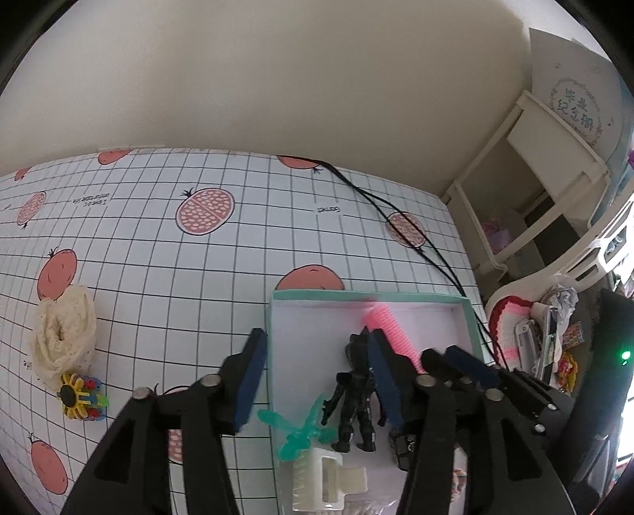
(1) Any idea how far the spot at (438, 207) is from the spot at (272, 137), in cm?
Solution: 30.2 centimeters
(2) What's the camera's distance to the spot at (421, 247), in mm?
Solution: 306 millimeters
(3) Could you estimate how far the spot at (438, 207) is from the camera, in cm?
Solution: 36.8 centimeters
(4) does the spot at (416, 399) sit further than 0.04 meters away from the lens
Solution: yes
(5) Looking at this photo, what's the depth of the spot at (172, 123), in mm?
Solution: 294 millimeters
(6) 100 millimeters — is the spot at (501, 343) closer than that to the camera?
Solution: no
